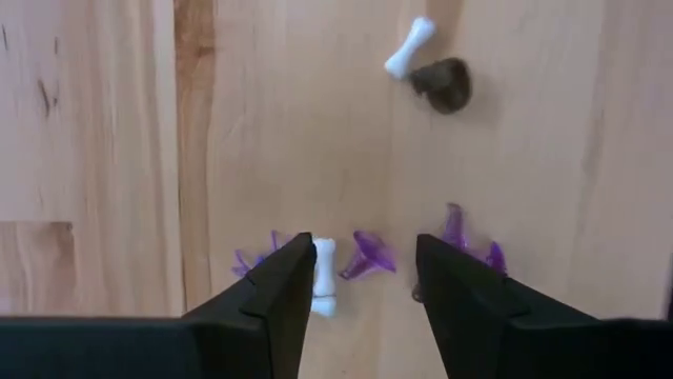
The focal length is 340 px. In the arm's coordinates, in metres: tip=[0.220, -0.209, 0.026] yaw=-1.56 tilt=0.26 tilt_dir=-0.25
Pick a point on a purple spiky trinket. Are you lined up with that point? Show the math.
Purple spiky trinket: pixel (367, 254)
Spot straight below the gripper: (356, 227)
Gap right in the picture: about 0.006 m
Gap up in the picture: about -0.012 m
Picture right, in the arm's axes = (cos(yaw), sin(yaw)) = (cos(-1.56), sin(-1.56)) = (0.011, -1.000)
Picture up, in the arm's axes = (-sin(yaw), cos(yaw)) = (1.000, 0.011)
Move = gap right * picture right + gap up * picture up = 0.006 * (0.011, -1.000) + (-0.012) * (1.000, 0.011) = (-0.012, -0.006) m
Target = tip + move = (0.220, -0.209) + (-0.012, -0.006) = (0.208, -0.215) m
Length of the move = sqrt((-0.012)^2 + (-0.006)^2) = 0.013 m
Lined up (within 0.02 m)? 0.013 < 0.02, so yes
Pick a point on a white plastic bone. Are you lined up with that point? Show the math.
White plastic bone: pixel (323, 276)
Spot straight below the gripper: (356, 227)
Gap right in the picture: about -0.014 m
Gap up in the picture: about -0.021 m
Picture right, in the arm's axes = (cos(yaw), sin(yaw)) = (cos(-1.56), sin(-1.56)) = (0.011, -1.000)
Picture up, in the arm's axes = (-sin(yaw), cos(yaw)) = (1.000, 0.011)
Move = gap right * picture right + gap up * picture up = -0.014 * (0.011, -1.000) + (-0.021) * (1.000, 0.011) = (-0.021, 0.014) m
Target = tip + move = (0.220, -0.209) + (-0.021, 0.014) = (0.199, -0.195) m
Length of the move = sqrt((-0.021)^2 + 0.014^2) = 0.025 m
Lined up (within 0.02 m)? 0.025 >= 0.02, so no
